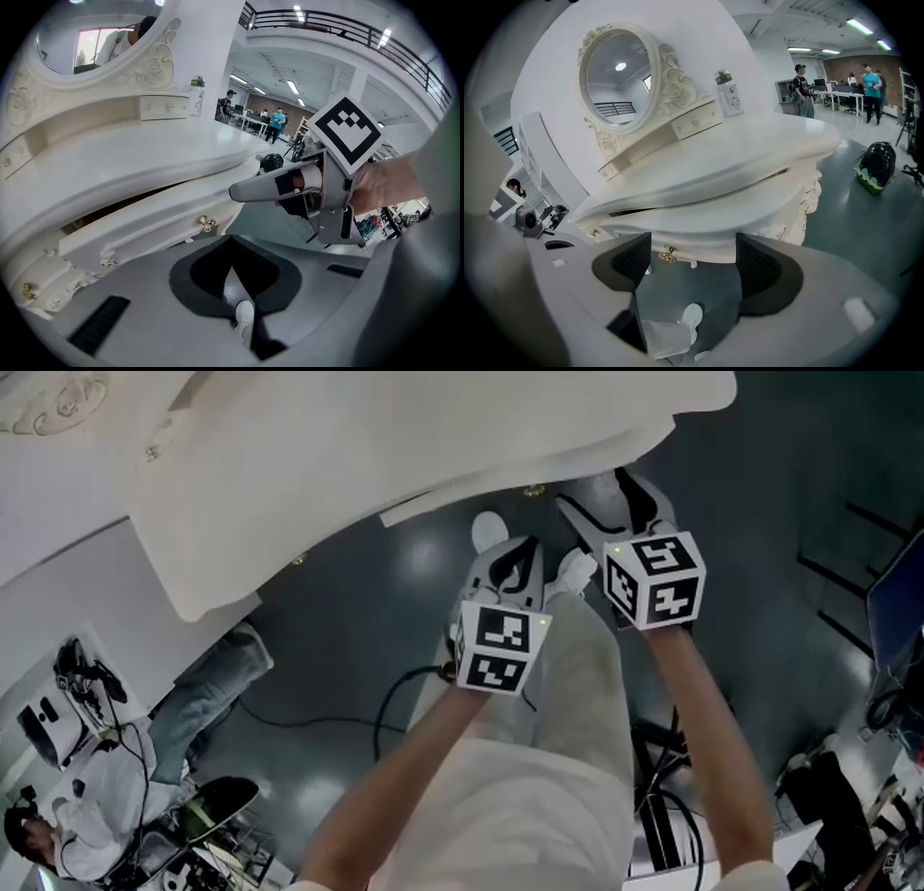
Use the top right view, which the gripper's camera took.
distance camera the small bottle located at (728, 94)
12.5 inches
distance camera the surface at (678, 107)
16.0 inches
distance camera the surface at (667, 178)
6.0 inches
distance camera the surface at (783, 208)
3.1 inches
